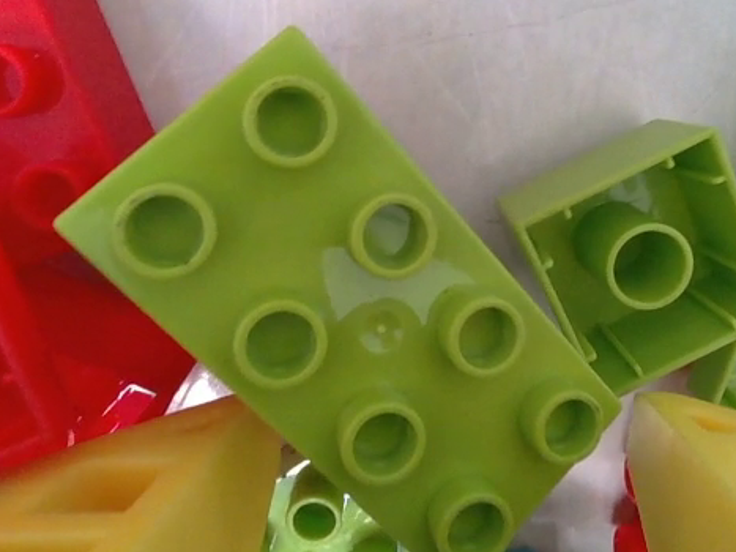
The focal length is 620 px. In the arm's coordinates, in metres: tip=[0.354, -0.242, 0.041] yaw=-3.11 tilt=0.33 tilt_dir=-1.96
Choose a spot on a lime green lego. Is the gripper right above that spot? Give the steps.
Lime green lego: at (355, 316)
Spot straight below the gripper: (453, 425)
Error right in the picture: about -0.014 m
Error up in the picture: about 0.024 m
Picture right, in the arm's axes = (cos(yaw), sin(yaw)) = (cos(-3.11), sin(-3.11)) = (-1.000, -0.032)
Picture up, in the arm's axes = (-sin(yaw), cos(yaw)) = (0.032, -1.000)
Move = error right * picture right + error up * picture up = -0.014 * (-1.000, -0.032) + 0.024 * (0.032, -1.000) = (0.015, -0.024) m
Target = tip + move = (0.354, -0.242) + (0.015, -0.024) = (0.369, -0.266) m
Distance to move = sqrt(0.015^2 + (-0.024)^2) = 0.028 m
Lined up (within 0.02 m)? 0.028 >= 0.02, so no
